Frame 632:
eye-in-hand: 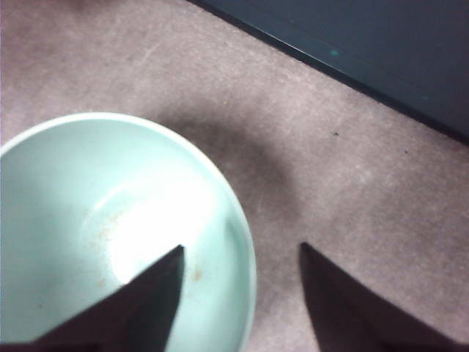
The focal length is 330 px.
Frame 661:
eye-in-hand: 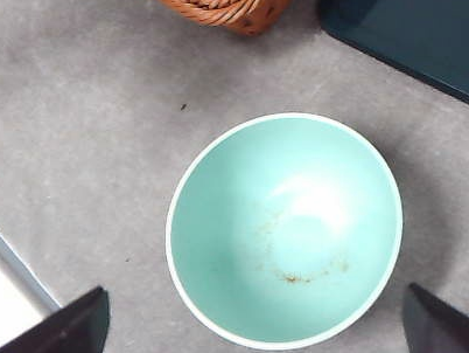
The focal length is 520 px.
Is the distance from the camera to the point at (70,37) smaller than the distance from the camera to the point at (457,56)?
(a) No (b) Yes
(a) No
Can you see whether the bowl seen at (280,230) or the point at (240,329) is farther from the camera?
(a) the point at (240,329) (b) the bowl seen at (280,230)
(b) the bowl seen at (280,230)
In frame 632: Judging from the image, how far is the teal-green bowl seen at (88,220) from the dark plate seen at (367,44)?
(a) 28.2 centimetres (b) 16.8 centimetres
(b) 16.8 centimetres
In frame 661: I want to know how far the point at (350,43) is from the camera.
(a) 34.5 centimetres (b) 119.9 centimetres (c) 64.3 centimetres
(a) 34.5 centimetres
